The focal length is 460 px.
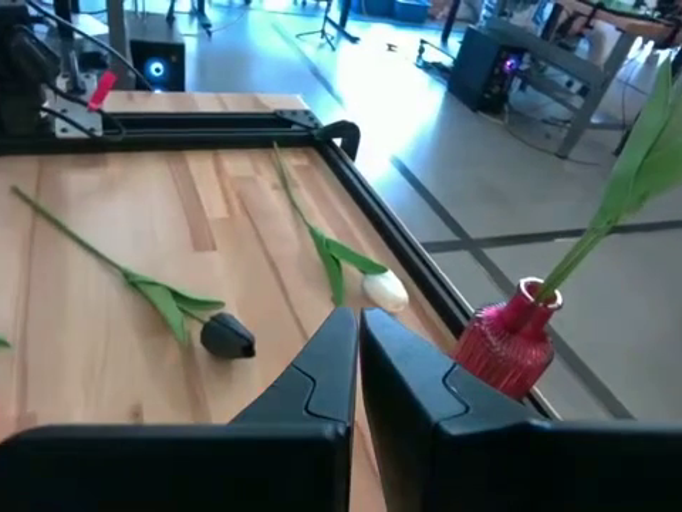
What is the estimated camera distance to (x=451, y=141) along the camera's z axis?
2849 millimetres

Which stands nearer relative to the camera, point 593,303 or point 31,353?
point 31,353

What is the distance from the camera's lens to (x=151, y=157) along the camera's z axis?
55.8 cm

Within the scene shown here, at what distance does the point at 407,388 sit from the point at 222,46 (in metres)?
3.742

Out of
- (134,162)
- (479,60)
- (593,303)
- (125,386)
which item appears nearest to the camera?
(125,386)

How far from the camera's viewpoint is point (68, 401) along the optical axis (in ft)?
1.005

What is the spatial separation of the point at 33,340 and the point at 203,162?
30.3 centimetres

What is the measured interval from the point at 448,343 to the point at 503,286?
153.7cm

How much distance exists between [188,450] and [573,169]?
127.77 inches

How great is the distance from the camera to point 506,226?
7.278 ft

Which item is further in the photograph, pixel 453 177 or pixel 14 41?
pixel 453 177

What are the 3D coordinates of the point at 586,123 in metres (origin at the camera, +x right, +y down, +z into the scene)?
(1.512, -0.821, 2.874)

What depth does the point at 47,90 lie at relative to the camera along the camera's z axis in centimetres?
51.0

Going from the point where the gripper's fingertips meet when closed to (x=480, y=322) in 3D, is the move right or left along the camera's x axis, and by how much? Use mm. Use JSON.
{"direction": "right", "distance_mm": 91}

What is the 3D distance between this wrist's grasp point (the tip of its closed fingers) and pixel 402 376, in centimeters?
3.7

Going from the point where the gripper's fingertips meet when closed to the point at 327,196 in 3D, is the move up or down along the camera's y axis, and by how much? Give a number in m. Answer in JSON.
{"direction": "up", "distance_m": 0.090}

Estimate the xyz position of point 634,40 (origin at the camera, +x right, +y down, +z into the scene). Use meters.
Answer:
(1.637, -1.201, 2.593)

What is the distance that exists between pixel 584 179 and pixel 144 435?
318.0cm

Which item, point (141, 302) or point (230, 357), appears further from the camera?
point (141, 302)

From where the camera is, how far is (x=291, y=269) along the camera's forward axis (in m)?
0.456

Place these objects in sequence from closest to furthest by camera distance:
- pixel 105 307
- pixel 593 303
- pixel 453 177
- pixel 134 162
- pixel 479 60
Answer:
pixel 105 307, pixel 134 162, pixel 593 303, pixel 453 177, pixel 479 60

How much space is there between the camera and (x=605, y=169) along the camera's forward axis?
2988 millimetres

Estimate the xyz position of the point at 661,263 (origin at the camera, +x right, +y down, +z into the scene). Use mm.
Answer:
(1522, 37, 2230)

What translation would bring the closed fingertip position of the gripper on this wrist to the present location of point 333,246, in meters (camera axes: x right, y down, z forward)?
(-0.014, -0.027, 0.351)

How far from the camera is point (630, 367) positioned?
164.8 cm

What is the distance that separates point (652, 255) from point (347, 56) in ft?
8.596

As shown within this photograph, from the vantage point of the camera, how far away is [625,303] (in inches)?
76.18
